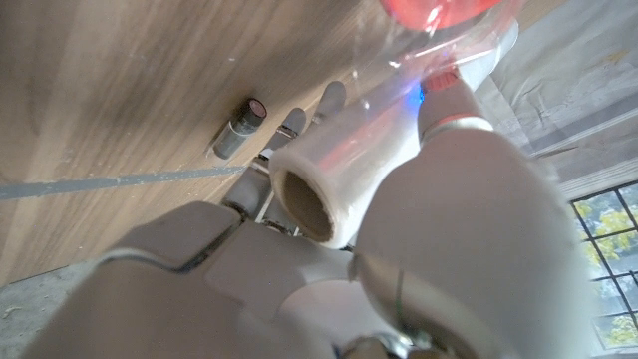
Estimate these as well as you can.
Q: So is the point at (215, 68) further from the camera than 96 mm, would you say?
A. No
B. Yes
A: B.
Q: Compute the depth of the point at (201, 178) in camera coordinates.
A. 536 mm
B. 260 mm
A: B.
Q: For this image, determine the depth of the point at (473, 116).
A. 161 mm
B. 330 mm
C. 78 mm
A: C.
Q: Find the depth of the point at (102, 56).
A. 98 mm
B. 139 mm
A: A.
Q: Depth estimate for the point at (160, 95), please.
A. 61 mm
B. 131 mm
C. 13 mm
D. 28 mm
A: B.
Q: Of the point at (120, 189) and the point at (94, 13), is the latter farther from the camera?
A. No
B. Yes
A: A.
